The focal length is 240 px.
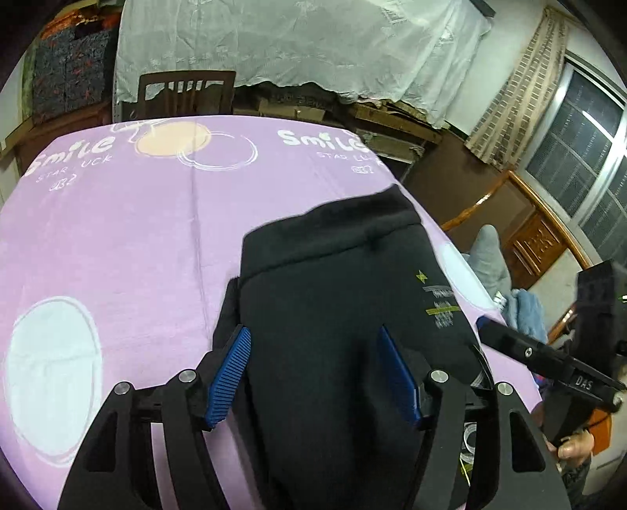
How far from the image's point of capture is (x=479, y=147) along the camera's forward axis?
106.7 centimetres

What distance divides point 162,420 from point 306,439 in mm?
74

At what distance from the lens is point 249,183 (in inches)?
13.09

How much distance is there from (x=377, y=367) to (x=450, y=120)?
175.3cm

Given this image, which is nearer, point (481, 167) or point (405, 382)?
point (405, 382)

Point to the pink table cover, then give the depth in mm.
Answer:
(125, 220), 216 mm

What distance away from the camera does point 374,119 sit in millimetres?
1101

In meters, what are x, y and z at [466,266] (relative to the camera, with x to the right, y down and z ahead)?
(0.282, 0.000, 0.386)

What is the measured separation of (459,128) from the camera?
120.2 centimetres

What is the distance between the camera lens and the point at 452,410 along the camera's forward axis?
5.3 cm

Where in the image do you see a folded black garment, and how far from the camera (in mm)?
(337, 298), 138 mm

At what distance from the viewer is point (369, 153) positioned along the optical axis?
0.56 metres

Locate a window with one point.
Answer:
(576,153)

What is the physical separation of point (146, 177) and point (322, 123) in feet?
3.65

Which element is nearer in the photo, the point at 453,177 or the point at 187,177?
the point at 187,177

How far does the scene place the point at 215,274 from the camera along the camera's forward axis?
218mm

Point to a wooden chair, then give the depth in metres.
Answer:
[184,94], 0.612 metres

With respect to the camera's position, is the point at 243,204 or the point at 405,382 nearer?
the point at 405,382

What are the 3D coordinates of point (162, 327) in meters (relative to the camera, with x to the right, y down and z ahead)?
(-0.125, 0.050, 0.166)

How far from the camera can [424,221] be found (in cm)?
43.2

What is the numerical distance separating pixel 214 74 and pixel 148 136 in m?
0.47
